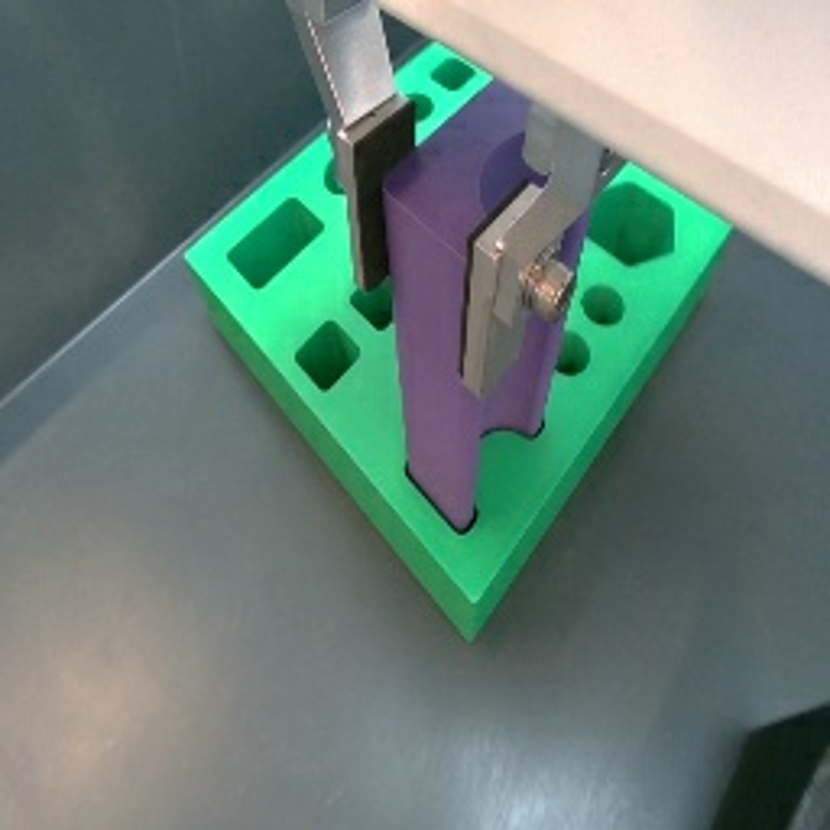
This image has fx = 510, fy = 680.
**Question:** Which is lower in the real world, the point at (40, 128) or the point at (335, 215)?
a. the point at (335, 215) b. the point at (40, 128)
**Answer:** a

